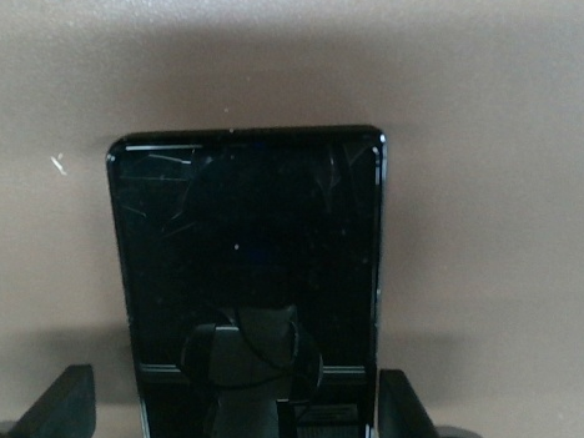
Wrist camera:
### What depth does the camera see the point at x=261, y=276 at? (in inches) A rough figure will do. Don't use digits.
five inches

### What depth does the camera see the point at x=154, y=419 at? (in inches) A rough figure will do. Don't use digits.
six inches

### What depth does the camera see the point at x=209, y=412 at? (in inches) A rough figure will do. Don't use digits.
five inches

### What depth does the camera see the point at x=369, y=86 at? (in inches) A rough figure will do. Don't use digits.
five inches

